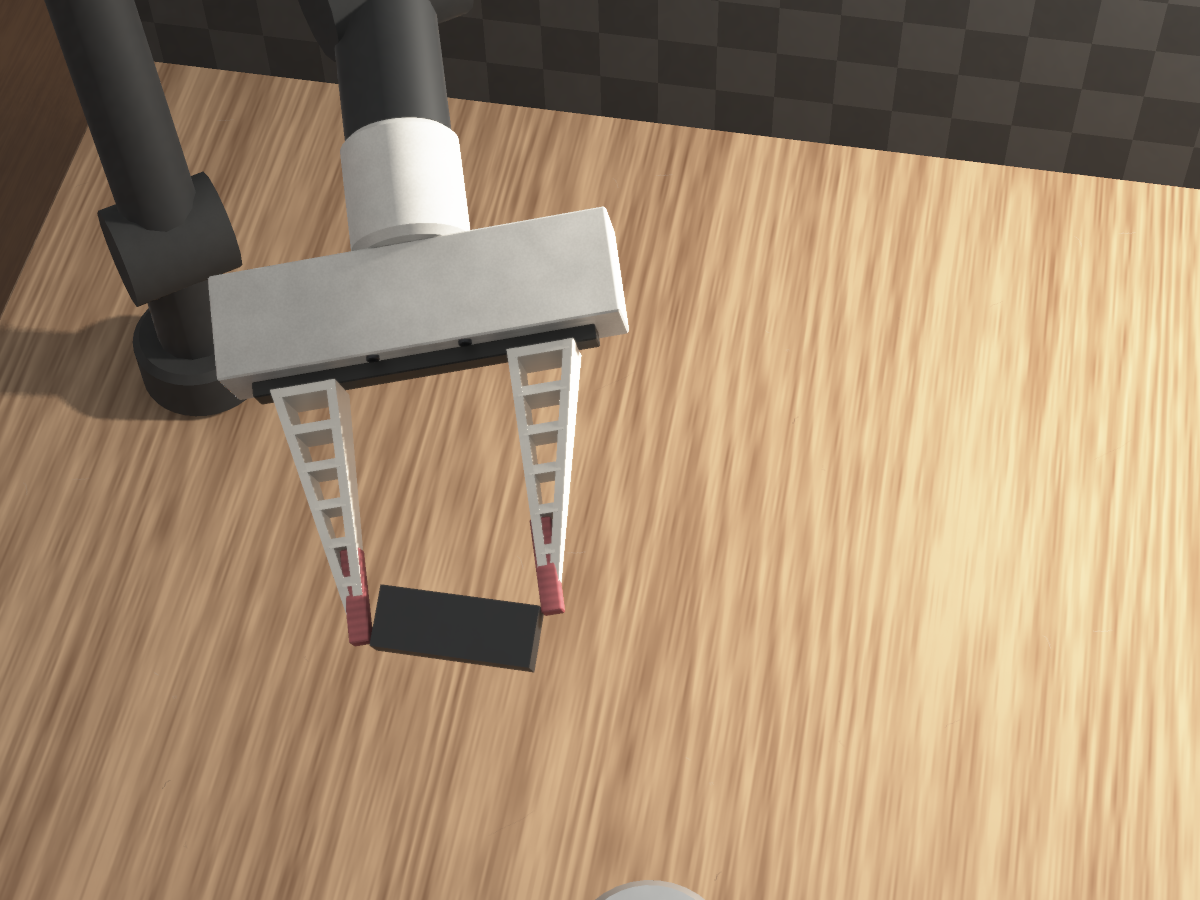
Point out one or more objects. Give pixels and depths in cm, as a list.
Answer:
- block (457, 628): 74.3 cm

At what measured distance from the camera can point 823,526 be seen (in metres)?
1.097

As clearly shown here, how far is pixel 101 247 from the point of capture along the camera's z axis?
1219 mm

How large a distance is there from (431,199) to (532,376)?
0.391 m

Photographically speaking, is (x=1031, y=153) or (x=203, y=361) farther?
(x=1031, y=153)

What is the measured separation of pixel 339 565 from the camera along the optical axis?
2.478ft

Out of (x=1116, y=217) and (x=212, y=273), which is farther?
(x=1116, y=217)

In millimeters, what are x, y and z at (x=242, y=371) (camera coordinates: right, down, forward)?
(-129, -28, 768)

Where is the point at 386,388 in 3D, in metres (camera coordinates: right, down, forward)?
(-0.116, -0.033, 1.155)

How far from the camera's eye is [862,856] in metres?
0.989

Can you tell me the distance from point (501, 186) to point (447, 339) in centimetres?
49.2

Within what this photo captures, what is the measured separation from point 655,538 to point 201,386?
252 millimetres

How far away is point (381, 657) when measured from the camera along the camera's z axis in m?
1.056

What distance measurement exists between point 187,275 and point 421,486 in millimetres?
163

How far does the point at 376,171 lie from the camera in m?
0.773

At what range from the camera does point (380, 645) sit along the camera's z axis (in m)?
0.745

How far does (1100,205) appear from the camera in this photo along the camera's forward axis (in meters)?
1.222

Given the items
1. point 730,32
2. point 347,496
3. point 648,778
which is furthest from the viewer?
point 730,32
